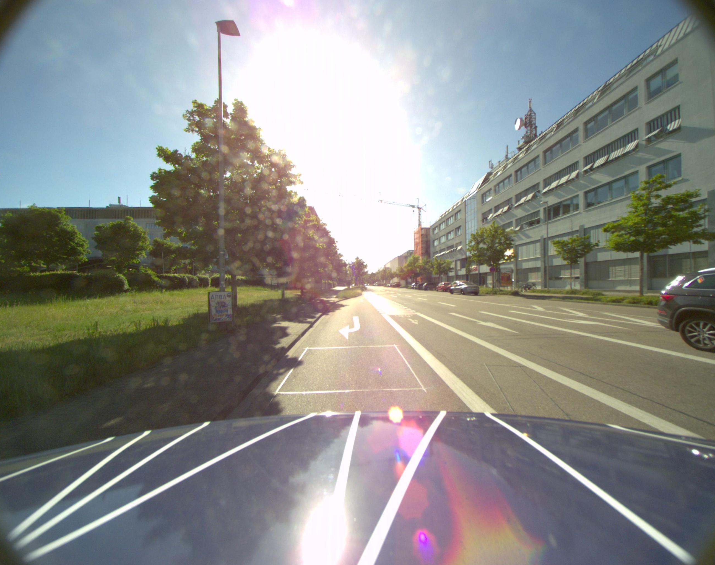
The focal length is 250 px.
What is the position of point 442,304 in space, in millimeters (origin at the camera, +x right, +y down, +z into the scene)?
(5890, 1534, 17361)

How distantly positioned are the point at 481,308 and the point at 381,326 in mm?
7986

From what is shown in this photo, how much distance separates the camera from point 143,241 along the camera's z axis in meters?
26.2

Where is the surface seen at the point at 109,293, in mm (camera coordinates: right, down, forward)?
(-21451, 957, 21918)

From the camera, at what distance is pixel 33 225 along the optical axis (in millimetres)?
24312

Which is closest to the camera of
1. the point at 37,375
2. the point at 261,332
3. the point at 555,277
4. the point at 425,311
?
the point at 37,375

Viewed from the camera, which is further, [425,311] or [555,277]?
[555,277]

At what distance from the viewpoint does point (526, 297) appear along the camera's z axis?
22.4 metres

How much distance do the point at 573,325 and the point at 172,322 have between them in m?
15.1

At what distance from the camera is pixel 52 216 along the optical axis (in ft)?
82.6

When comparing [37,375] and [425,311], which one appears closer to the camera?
[37,375]

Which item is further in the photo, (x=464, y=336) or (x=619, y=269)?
(x=619, y=269)

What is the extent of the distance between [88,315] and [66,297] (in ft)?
48.0

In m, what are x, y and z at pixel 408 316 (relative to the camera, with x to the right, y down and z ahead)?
(2.44, 1.65, 12.06)

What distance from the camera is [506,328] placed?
8.60 metres

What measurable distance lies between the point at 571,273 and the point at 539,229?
7.16m

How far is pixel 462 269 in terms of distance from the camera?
55.3 metres

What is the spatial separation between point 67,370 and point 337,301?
742 inches

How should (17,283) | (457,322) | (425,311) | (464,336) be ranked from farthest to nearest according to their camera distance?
(17,283), (425,311), (457,322), (464,336)

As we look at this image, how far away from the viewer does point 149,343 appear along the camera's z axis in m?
5.52

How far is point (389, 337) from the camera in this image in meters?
7.60

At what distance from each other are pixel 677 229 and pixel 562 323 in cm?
1007

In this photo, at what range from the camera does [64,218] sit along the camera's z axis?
2589 cm
